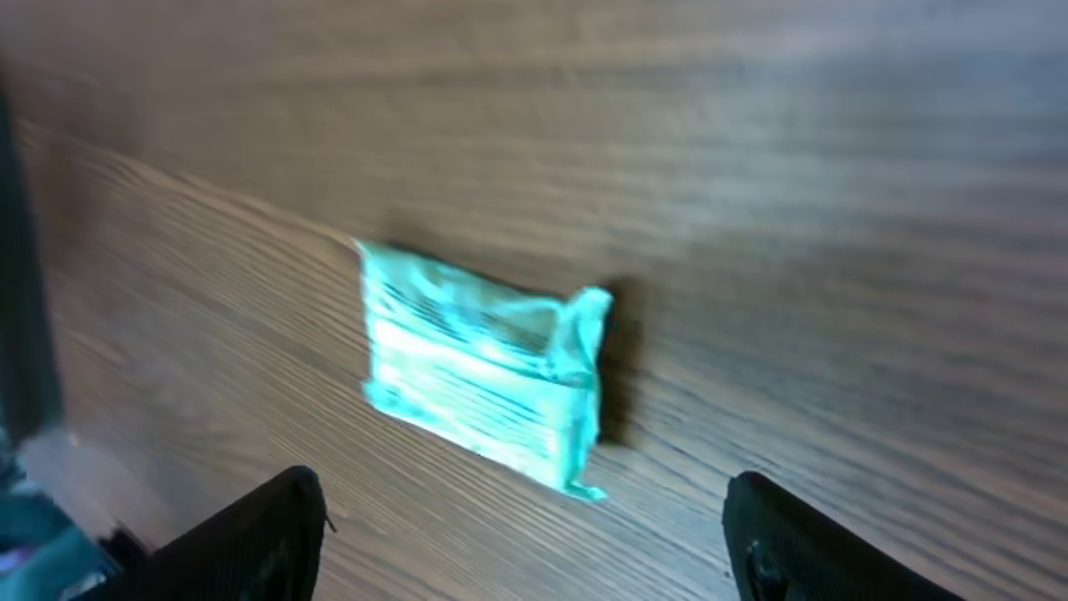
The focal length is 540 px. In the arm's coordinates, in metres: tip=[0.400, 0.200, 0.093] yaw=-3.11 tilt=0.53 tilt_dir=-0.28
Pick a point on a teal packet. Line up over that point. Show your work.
Teal packet: at (484, 371)
Going straight down, the gripper lands at: (685, 326)
Gap right in the image ≈ -0.066 m
Gap up in the image ≈ -0.021 m
Image right, in the arm's axes = (cos(yaw), sin(yaw)) = (cos(-3.11), sin(-3.11)) = (-1.000, -0.032)
Image up, in the arm's axes = (-sin(yaw), cos(yaw)) = (0.032, -1.000)
Move = gap right × image right + gap up × image up = -0.066 × (-1.000, -0.032) + (-0.021) × (0.032, -1.000) = (0.065, 0.023) m
Goal = tip + move = (0.400, 0.200) + (0.065, 0.023) = (0.465, 0.223) m
Distance to move = √(0.065² + 0.023²) = 0.069 m
Lined up to begin with (within 0.02 m)? 0.069 ≥ 0.02, so no
